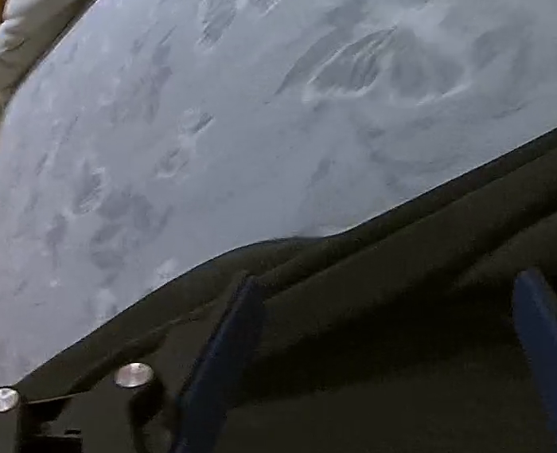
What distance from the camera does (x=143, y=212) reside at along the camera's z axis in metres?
0.367

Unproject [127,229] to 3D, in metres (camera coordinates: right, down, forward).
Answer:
(-0.120, 0.005, 0.378)

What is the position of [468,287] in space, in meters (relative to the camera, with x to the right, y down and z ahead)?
(0.065, 0.023, 0.162)

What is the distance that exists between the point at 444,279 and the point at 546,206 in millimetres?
45

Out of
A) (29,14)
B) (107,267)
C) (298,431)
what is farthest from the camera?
(29,14)

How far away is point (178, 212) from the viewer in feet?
1.079

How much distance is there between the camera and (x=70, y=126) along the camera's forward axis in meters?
0.622

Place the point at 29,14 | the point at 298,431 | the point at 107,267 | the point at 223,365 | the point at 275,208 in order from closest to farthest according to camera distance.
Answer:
the point at 223,365 < the point at 298,431 < the point at 275,208 < the point at 107,267 < the point at 29,14

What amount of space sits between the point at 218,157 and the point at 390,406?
20.1 centimetres

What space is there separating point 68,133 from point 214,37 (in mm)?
320

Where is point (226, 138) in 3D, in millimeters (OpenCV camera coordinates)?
(-35, -57, 320)

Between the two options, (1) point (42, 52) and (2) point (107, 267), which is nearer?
(2) point (107, 267)

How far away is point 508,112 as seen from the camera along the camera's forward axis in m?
0.181

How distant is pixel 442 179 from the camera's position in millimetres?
194

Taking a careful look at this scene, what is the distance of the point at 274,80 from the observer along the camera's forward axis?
30.7 centimetres

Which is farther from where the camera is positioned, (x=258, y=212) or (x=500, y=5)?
(x=258, y=212)

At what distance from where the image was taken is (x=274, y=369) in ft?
0.693

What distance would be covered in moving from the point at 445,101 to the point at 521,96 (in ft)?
0.121

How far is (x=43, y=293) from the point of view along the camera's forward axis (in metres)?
0.475

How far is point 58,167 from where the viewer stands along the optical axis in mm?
588

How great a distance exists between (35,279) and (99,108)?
0.701 feet

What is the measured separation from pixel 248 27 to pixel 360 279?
255mm

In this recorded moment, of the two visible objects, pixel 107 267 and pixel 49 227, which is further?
pixel 49 227
